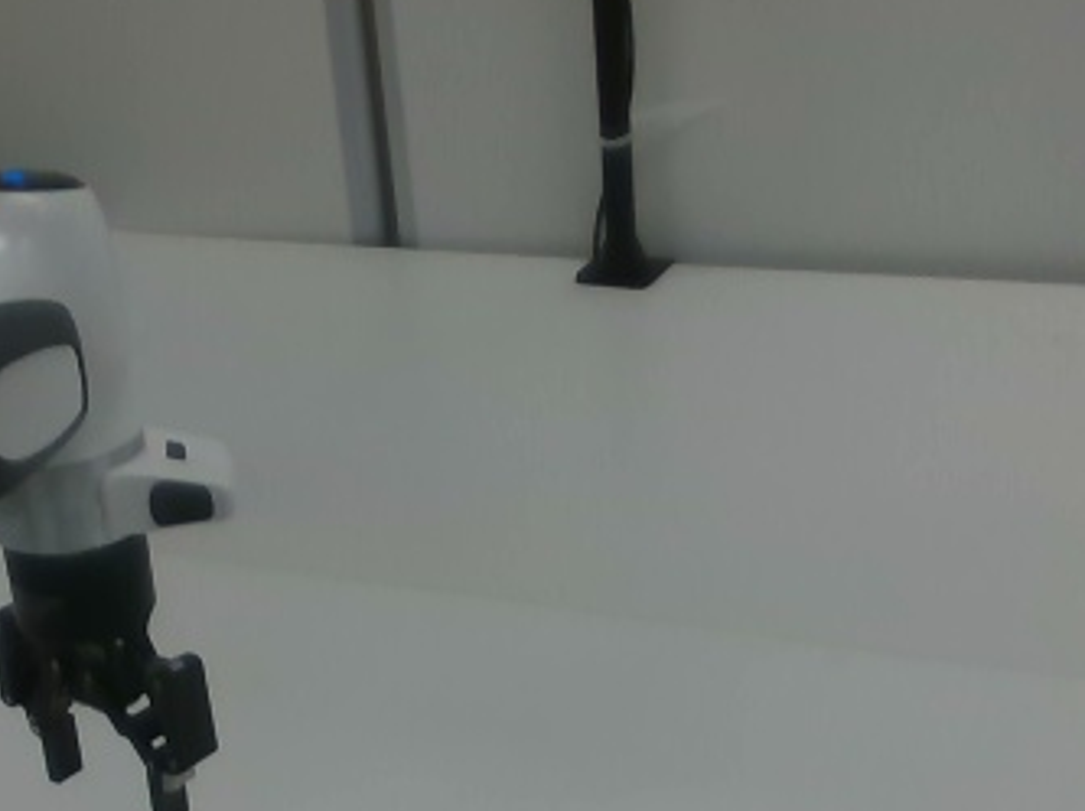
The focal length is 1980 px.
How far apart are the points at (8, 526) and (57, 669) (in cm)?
10.1
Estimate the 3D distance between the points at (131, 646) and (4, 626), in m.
0.095
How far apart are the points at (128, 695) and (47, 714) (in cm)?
7.7
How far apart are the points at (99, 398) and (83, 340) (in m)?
0.034
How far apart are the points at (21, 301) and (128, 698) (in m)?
0.237
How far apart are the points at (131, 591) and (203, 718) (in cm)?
7.7
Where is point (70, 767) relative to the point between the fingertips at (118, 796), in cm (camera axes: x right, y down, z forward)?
-3.0, -1.5, 2.2
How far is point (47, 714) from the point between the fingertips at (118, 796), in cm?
6.1
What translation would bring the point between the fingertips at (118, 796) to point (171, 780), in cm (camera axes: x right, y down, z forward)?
3.3, -1.2, -5.1
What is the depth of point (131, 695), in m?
1.048
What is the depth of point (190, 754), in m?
1.040
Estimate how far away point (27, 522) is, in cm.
98.1
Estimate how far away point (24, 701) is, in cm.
111.8
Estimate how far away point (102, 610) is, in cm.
101.4
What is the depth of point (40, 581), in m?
1.005
